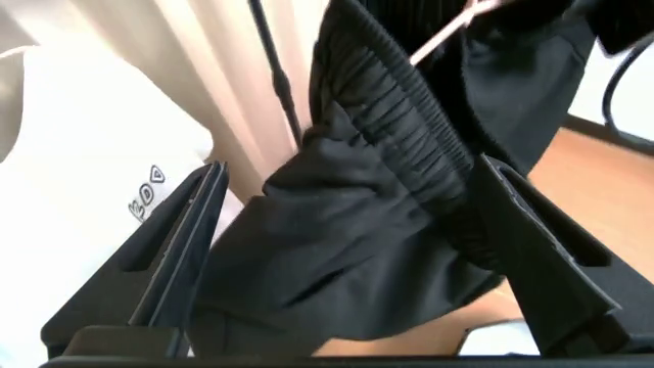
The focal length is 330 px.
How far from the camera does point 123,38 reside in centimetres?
65.5

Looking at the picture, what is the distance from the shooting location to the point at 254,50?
94.7 centimetres

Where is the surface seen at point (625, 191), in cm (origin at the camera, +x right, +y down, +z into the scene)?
(111.7, 3.3, 122.3)

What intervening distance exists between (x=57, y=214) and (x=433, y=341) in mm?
1077

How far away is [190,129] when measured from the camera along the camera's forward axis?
2.323 feet

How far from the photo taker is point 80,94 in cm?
44.0

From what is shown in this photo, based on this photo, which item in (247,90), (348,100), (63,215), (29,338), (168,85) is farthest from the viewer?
(247,90)

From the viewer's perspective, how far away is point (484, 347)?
83.7 cm

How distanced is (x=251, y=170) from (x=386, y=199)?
1.037m

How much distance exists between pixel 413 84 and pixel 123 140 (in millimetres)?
487

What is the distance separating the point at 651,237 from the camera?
3.684 feet

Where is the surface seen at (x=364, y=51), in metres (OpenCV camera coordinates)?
(0.018, -0.057, 0.146)

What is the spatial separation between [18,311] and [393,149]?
1.130 ft

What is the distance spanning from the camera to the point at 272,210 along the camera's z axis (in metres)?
0.168

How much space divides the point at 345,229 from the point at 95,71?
1.624ft

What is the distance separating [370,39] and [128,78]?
0.543 metres

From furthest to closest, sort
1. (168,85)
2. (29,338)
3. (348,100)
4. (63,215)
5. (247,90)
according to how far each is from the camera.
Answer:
1. (247,90)
2. (168,85)
3. (63,215)
4. (29,338)
5. (348,100)

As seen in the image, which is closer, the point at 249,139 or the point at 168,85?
the point at 168,85

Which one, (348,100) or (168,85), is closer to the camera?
(348,100)

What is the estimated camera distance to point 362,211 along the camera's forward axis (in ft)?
0.552

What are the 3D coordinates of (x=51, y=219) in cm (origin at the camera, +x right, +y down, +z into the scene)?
(-28.0, 3.8, 34.5)

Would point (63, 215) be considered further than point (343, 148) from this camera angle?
Yes

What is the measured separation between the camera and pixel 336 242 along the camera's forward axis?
0.567 feet
